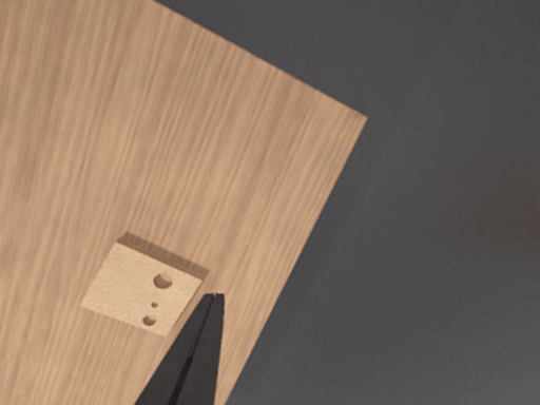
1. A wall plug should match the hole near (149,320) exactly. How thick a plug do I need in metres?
0.015
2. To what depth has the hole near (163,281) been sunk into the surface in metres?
0.008
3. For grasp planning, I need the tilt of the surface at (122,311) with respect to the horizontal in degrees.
0
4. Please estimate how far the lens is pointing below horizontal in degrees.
71
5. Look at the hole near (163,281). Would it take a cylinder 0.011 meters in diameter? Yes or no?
yes
